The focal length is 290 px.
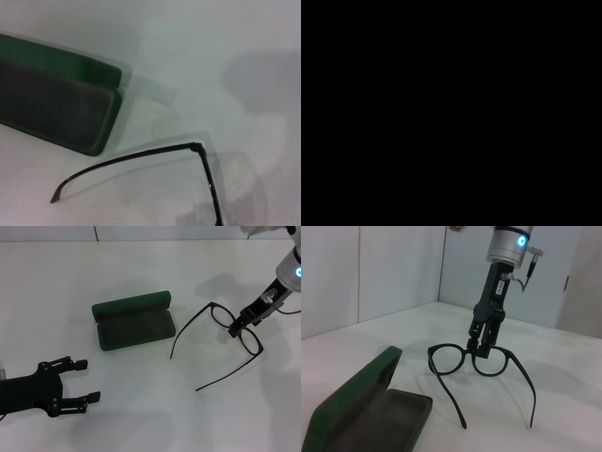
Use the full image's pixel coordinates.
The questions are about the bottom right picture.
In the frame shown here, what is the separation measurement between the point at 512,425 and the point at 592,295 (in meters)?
0.599

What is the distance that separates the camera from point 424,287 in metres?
0.889

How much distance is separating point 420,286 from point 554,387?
1.709 ft

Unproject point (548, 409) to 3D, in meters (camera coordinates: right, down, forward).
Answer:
(0.145, 0.100, 0.417)

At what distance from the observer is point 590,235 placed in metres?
0.772

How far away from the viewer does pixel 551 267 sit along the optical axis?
0.812m

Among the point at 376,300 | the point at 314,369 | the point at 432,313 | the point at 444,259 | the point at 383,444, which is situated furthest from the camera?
the point at 444,259

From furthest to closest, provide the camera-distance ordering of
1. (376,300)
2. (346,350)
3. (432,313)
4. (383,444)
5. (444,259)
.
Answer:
(444,259)
(432,313)
(376,300)
(346,350)
(383,444)

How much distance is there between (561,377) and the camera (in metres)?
0.530

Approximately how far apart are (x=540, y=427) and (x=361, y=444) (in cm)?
22.4

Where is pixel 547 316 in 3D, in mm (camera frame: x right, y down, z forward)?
(292, -71, 851)

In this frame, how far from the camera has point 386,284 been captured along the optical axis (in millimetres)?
712

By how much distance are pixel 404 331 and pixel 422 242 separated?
1.004 ft

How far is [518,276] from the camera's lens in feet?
2.813

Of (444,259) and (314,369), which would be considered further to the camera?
(444,259)

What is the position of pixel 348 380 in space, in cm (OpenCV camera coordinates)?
(-9.1, 3.7, 26.2)

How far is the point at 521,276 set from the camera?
0.855 metres

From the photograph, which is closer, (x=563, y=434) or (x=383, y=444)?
(x=383, y=444)

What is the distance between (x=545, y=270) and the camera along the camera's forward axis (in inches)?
32.30

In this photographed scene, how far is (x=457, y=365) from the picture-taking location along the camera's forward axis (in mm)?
485

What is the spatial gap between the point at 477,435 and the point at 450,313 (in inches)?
21.93

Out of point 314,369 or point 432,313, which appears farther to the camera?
point 432,313

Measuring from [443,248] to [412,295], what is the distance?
21.6 cm
